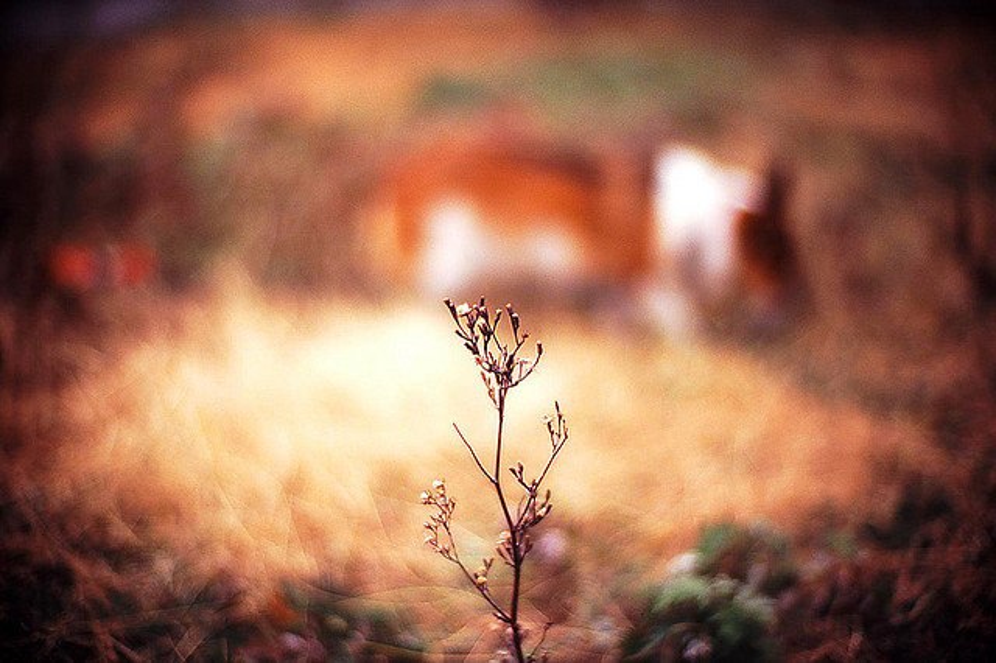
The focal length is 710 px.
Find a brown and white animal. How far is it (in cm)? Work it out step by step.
Pixel: (585, 228)
Endpoints: (380, 209), (791, 246)
Apparent span = √((791 - 380)² + (246 - 209)²) = 413 px
Physical span ≈ 180.0 cm
Distance = focal length × physical span / apparent span = 710 × 180.0 / 413 = 309.4 cm
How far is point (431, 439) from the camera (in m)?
2.413
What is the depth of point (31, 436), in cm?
217.9
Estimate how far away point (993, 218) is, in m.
2.670
